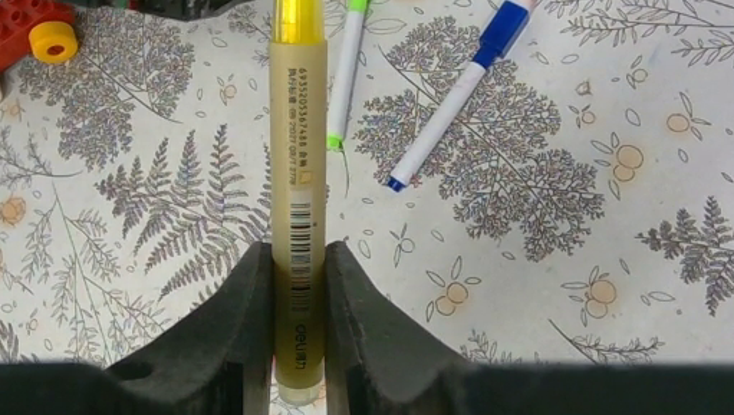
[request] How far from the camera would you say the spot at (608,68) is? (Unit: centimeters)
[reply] 29.1 centimetres.
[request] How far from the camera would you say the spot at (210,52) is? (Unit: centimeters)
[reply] 34.8 centimetres.
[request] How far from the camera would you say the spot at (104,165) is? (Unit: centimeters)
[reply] 35.4 centimetres.
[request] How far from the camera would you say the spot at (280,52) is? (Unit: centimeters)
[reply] 11.1 centimetres.
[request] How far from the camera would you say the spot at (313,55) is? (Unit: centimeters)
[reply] 11.2 centimetres.
